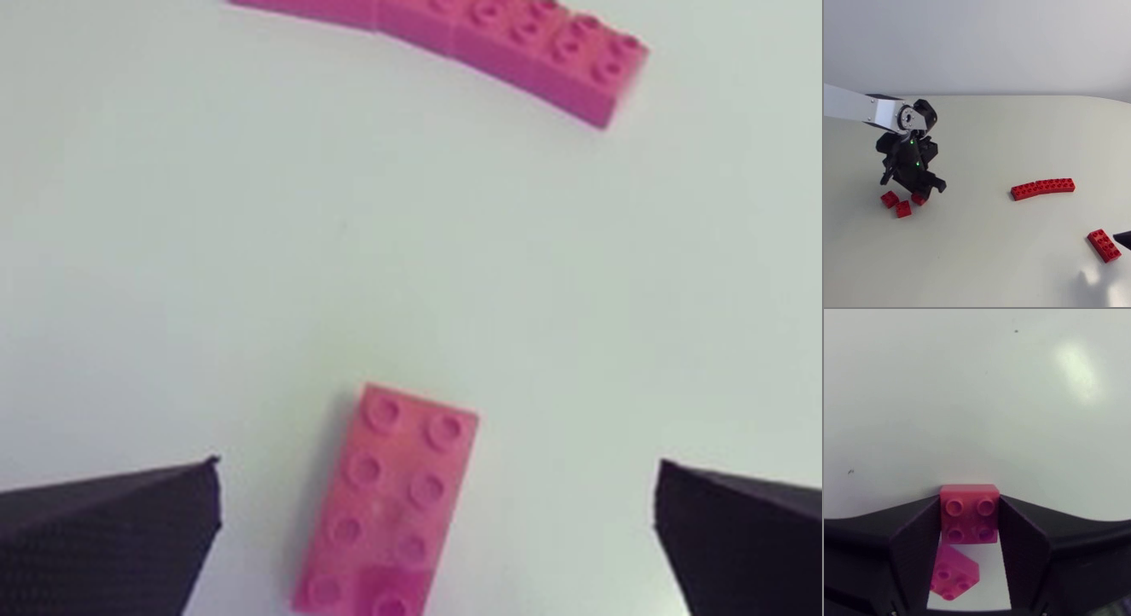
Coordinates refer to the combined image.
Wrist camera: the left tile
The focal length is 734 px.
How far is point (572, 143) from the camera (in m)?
0.249
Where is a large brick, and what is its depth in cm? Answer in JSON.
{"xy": [386, 508], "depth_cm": 17.2}
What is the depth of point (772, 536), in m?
0.079
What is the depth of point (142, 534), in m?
0.086
